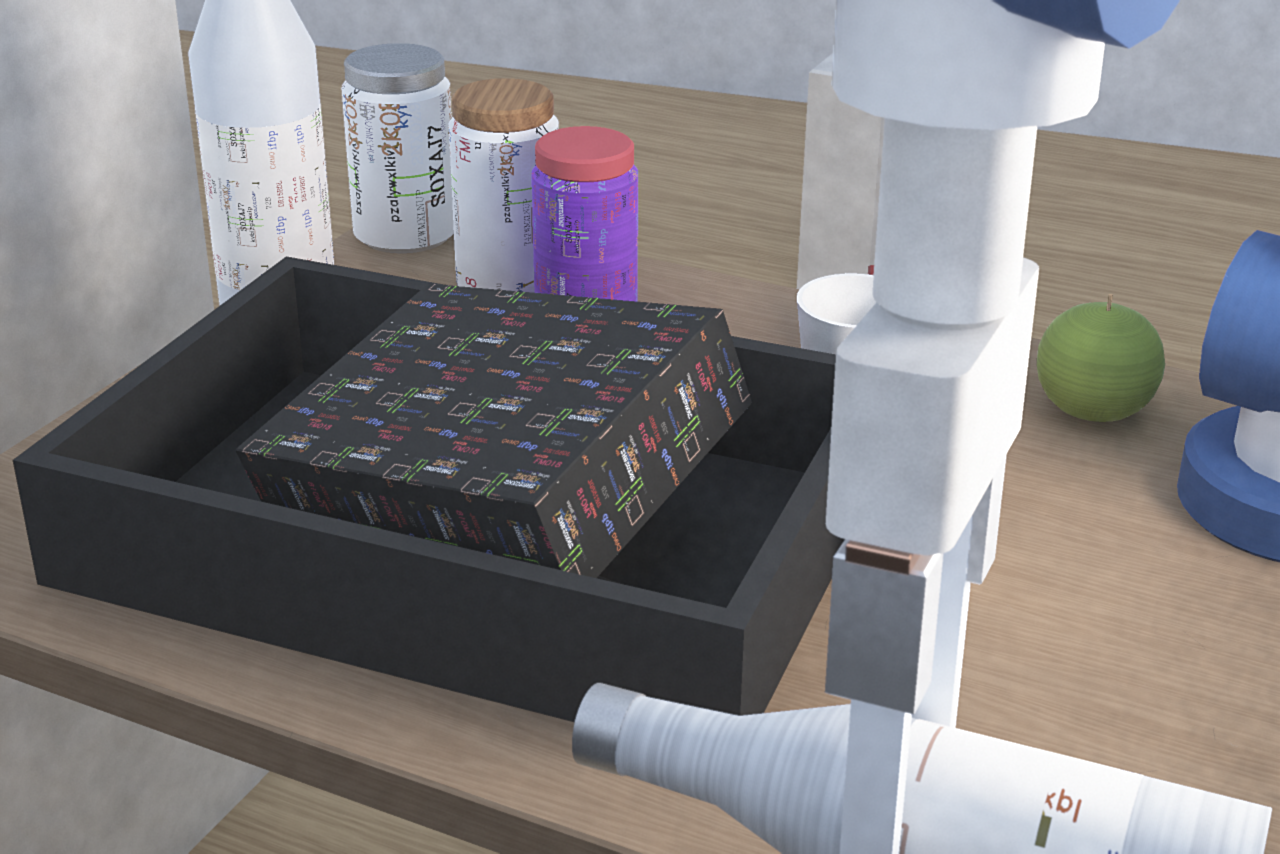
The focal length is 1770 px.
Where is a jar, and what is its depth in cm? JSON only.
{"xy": [585, 214], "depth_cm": 109.5}
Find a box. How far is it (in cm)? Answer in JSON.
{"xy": [508, 422], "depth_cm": 85.4}
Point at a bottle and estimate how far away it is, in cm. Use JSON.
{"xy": [941, 789], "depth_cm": 56.7}
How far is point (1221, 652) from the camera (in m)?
0.87
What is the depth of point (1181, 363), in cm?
250.7
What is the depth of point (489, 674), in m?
0.82
